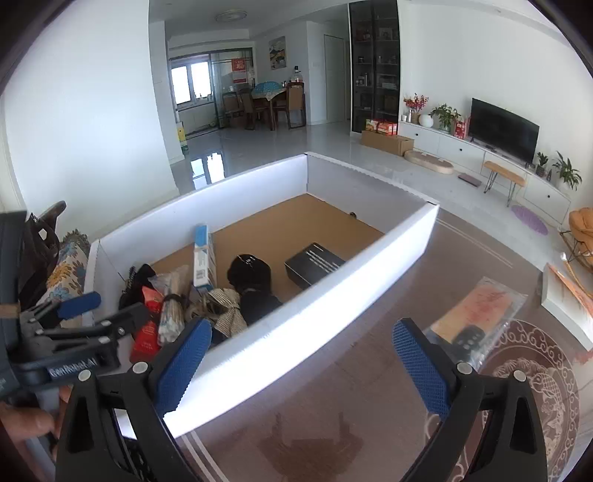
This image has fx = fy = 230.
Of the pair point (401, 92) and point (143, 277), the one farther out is point (401, 92).
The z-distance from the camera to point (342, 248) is 374 mm.
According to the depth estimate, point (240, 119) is 4174 mm from the camera.
